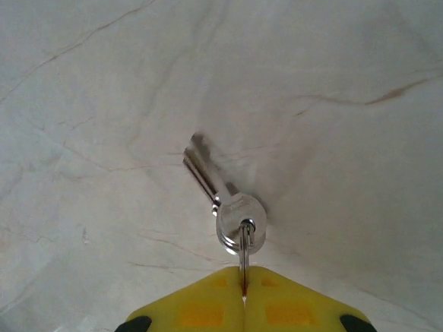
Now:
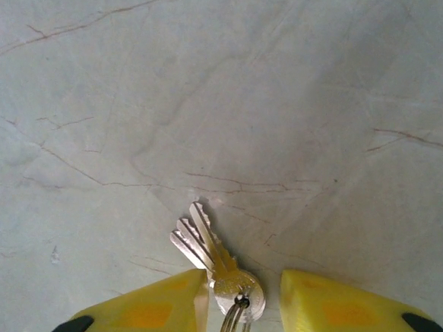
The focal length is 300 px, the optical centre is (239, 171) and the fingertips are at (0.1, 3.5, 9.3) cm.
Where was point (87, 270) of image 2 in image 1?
[110, 246]
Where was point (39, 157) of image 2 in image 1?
[64, 154]
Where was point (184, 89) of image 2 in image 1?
[154, 84]
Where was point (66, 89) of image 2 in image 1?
[74, 96]
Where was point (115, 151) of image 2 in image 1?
[114, 142]
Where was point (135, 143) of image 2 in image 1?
[127, 134]
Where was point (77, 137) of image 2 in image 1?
[87, 134]
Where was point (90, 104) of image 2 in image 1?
[92, 106]
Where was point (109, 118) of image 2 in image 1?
[107, 115]
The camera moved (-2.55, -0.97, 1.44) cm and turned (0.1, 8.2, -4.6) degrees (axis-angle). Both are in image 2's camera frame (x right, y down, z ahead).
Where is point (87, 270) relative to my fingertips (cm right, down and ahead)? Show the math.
Match in image 1: (110, 246)
Lens distortion: small
Without the rotation = (110, 246) rotated by (-0.1, -8.2, 4.6) degrees = (49, 239)
Parallax in x = 49 - 87 = -38 px
Pixels from centre = 49 - 239 = -190 px
Depth = (focal length × move right - pixels from centre × move ahead) / parallax = (300 × (-2.55) - (-190) × 1.44) / (-38) = (-765 - (-273.6)) / (-38) = -491.4 / (-38) = 12.9 cm
Right of the camera = (x - centre x) × depth / focal length = (87 - 239) × 12.9 / 300 = -6.5 cm
Down from the camera = (y - centre y) × depth / focal length = (270 - 171) × 12.9 / 300 = 4.3 cm
From the fingertips = (right, down, depth) - fingertips = (-6.5, 4.3, 12.9) - (0.1, 3.5, 9.3) = (-6.6, 0.8, 3.6) cm
Between the fingers? no
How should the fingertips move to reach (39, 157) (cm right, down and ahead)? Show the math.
Match in image 1: (64, 154)
Lens distortion: small
Without the rotation = (64, 154) rotated by (-0.1, -8.2, 4.6) degrees = (3, 136)
Parallax in x = 3 - 39 = -36 px
Pixels from centre = 3 - 239 = -236 px
Depth = (focal length × move right - pixels from centre × move ahead) / parallax = (300 × (-2.55) - (-236) × 1.44) / (-36) = (-765 - (-339.84)) / (-36) = -425.16 / (-36) = 11.8 cm
Right of the camera = (x - centre x) × depth / focal length = (39 - 239) × 11.8 / 300 = -7.9 cm
Down from the camera = (y - centre y) × depth / focal length = (157 - 171) × 11.8 / 300 = -0.6 cm
From the fingertips = (right, down, depth) - fingertips = (-7.9, -0.6, 11.8) - (0.1, 3.5, 9.3) = (-8.0, -4.1, 2.5) cm
Between the fingers? no
